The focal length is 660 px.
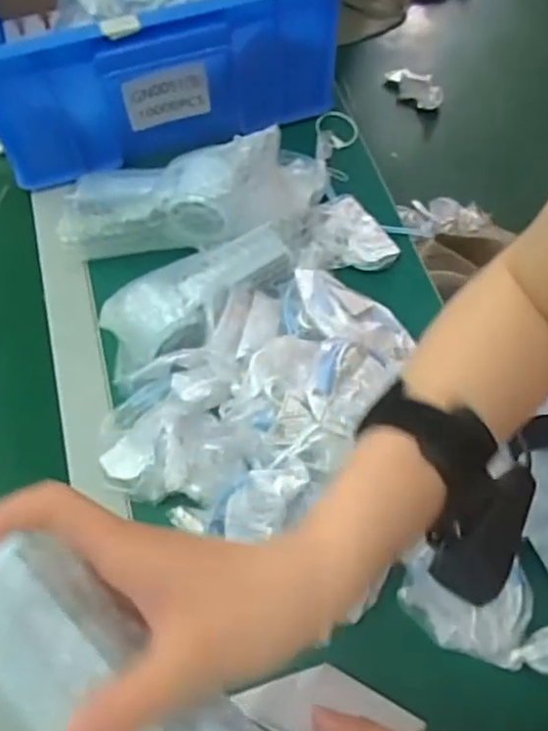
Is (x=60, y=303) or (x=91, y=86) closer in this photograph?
(x=91, y=86)

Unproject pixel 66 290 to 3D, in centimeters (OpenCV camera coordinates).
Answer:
(-19.4, -7.1, 61.1)

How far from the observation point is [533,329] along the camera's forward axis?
0.326 metres

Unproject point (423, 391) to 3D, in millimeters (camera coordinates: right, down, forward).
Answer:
(75, 12, 330)

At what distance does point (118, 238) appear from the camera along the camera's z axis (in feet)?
1.881

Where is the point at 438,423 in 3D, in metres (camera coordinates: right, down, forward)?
(0.074, 0.026, 0.300)

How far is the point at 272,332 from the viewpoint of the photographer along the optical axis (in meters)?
0.522

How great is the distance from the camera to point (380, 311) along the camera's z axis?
1.787ft

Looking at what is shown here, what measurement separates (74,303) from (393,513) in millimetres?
433

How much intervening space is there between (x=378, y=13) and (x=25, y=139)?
5.135 feet

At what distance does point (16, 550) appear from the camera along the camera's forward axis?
0.231 metres

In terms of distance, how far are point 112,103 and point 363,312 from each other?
0.978 feet

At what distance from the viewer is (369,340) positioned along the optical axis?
0.511 m

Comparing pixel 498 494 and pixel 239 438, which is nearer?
pixel 498 494

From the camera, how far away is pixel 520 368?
32.9 centimetres

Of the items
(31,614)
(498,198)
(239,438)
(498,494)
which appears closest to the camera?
(31,614)

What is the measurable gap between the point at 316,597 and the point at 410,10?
6.584ft

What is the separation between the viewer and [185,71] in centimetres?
57.7

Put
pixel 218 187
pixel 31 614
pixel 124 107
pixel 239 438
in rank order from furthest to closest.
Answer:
pixel 124 107 → pixel 218 187 → pixel 239 438 → pixel 31 614

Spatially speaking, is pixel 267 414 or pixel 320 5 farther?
pixel 320 5

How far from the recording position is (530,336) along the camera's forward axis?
0.326 m

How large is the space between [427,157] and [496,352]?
1561 mm

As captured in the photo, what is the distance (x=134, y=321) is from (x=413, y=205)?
3.784ft
